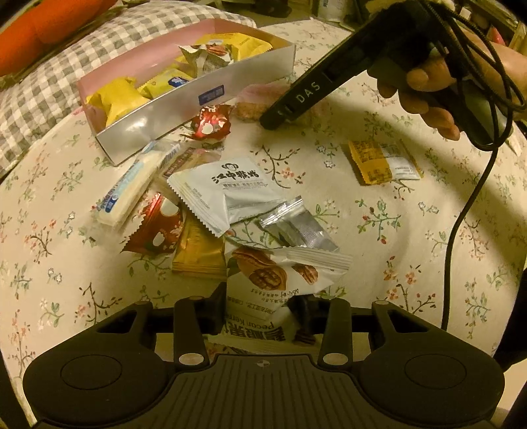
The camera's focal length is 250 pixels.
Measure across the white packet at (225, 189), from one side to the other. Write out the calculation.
Actual span: about 4.8 cm
Edges: (211, 162), (241, 220)
Span in pixels = sqrt((241 - 211)^2 + (220 - 162)^2) = 65 px
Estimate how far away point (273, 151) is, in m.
0.220
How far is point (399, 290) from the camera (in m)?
0.166
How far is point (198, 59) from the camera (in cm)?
21.5
